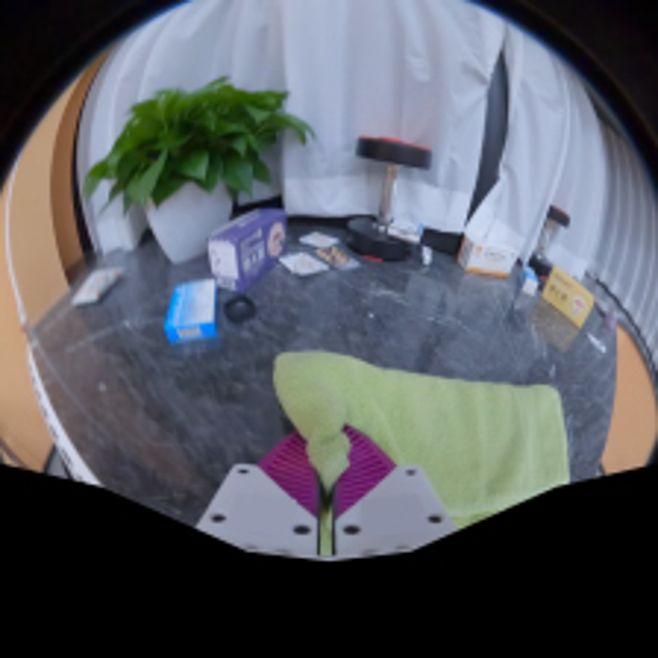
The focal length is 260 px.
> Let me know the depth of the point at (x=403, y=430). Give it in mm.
Somewhere near 208 mm.
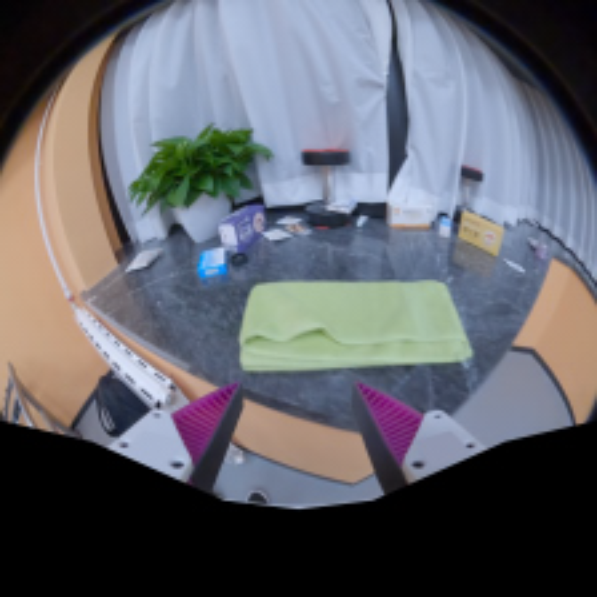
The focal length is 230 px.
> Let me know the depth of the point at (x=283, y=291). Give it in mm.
Somewhere near 431 mm.
